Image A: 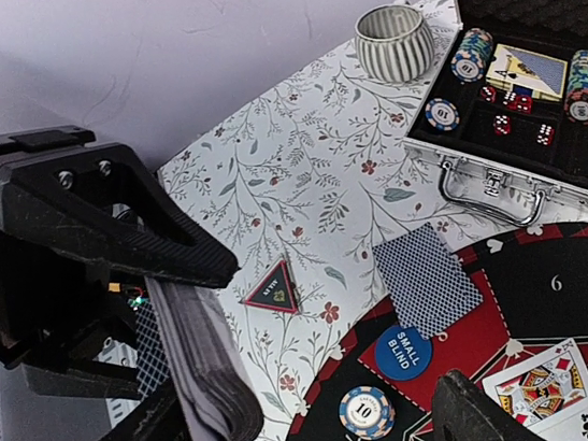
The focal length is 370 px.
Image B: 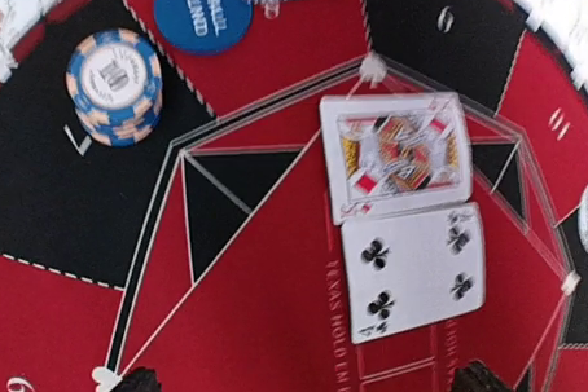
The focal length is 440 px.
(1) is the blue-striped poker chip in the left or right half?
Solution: left
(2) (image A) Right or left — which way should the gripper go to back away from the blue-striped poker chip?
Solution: left
